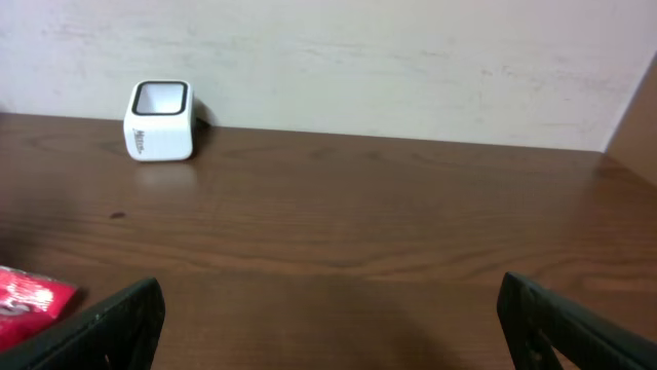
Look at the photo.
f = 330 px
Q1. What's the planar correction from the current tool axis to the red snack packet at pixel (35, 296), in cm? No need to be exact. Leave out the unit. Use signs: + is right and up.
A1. (-23, -12)

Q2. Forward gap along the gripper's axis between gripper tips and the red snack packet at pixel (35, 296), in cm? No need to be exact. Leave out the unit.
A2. 13

